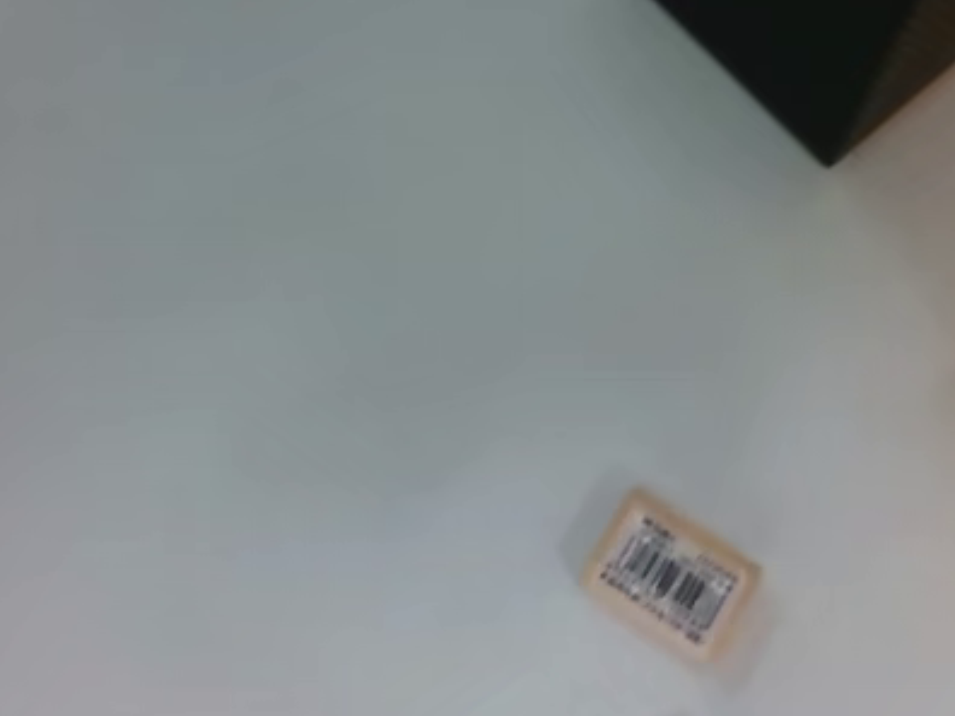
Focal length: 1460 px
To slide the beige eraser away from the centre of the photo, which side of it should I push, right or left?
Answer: left
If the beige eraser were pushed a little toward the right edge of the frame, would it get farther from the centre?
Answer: yes
